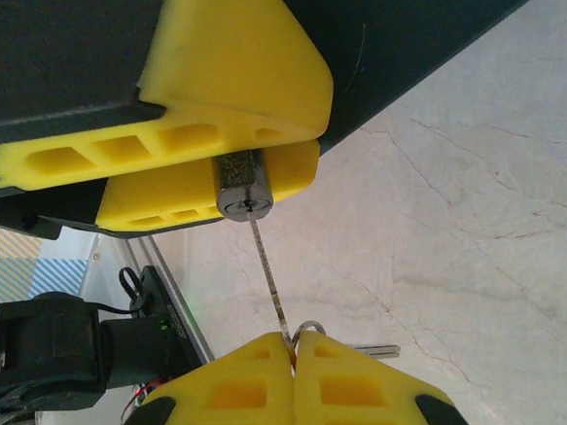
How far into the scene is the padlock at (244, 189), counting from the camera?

Approximately 3.3 in.

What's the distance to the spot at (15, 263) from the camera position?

Approximately 23.1 in.

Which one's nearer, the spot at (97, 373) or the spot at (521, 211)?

The spot at (521, 211).

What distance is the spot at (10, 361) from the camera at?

Approximately 11.0 in.

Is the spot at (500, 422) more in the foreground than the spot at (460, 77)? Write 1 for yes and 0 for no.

1

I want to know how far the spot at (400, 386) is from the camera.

Approximately 2.6 in.

